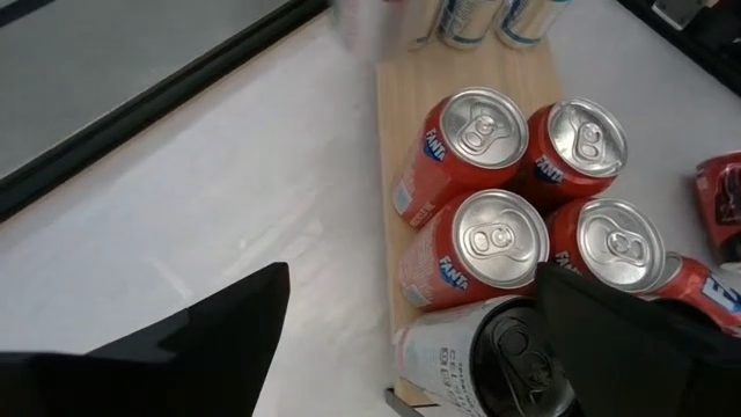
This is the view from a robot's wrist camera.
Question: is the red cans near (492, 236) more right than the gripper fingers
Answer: Yes

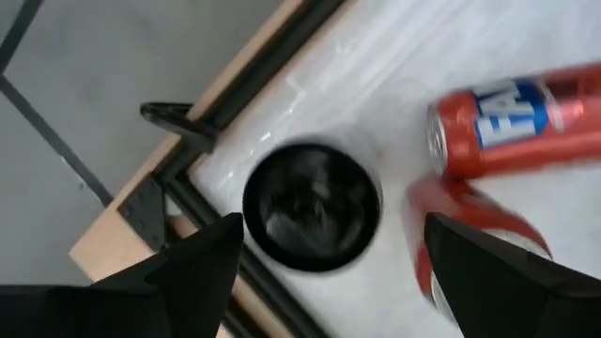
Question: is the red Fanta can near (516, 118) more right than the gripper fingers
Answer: Yes

